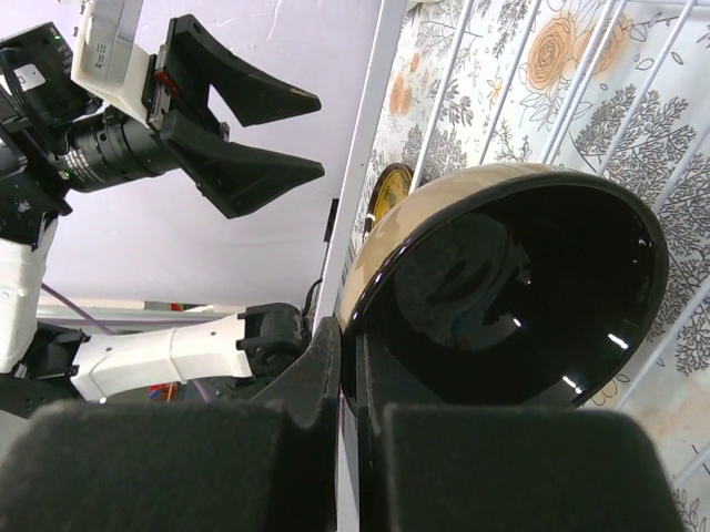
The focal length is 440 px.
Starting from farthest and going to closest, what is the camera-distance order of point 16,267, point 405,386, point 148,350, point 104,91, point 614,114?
1. point 148,350
2. point 16,267
3. point 104,91
4. point 614,114
5. point 405,386

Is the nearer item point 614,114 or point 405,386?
point 405,386

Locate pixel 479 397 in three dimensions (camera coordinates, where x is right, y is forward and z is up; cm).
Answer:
(5.0, 17.5, -5.1)

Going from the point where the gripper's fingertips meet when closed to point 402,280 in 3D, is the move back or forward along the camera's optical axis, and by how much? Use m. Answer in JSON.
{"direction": "forward", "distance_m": 0.024}

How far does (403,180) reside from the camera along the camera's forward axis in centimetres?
41.8

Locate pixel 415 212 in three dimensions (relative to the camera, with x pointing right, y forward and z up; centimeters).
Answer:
(1.7, 12.4, 1.7)

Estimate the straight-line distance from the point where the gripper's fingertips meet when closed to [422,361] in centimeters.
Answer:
4.5

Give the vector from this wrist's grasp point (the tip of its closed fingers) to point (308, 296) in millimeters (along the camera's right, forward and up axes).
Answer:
(-94, 745, -33)

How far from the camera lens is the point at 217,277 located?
84.9cm

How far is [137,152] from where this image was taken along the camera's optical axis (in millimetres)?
330

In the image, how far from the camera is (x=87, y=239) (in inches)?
29.42

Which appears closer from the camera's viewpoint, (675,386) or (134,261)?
(675,386)

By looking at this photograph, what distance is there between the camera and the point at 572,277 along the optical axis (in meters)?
0.166

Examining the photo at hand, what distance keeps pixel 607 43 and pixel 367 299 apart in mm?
190

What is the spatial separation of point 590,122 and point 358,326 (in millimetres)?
175

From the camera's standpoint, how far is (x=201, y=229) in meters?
0.773

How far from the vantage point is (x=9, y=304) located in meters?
0.409

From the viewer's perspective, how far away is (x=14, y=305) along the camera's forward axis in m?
0.412

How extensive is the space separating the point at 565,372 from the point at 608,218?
65mm

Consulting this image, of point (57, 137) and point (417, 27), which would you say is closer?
point (57, 137)

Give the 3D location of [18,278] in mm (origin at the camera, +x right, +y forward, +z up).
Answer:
(-310, 396, -7)

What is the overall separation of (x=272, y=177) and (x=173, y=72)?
0.327ft

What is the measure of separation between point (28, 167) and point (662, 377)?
0.425 m

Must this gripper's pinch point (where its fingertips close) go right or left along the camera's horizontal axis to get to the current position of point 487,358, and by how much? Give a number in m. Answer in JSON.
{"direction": "right", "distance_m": 0.057}

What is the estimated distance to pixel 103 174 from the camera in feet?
1.130

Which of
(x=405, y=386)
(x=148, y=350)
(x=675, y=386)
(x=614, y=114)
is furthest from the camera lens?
(x=148, y=350)

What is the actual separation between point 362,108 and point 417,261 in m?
0.077
